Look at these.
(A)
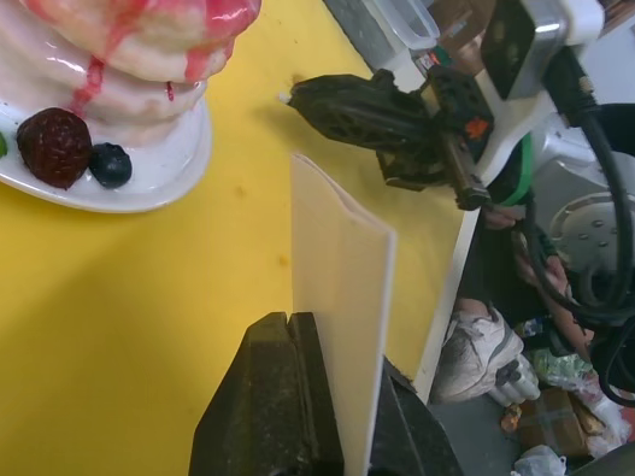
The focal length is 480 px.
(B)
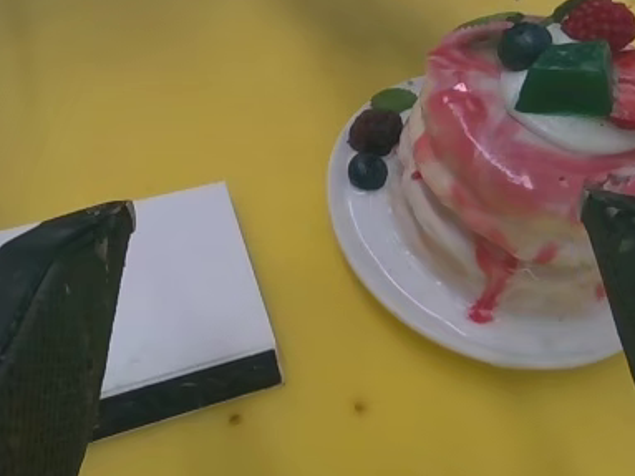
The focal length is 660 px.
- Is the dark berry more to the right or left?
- right
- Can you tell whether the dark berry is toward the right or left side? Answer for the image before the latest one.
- left
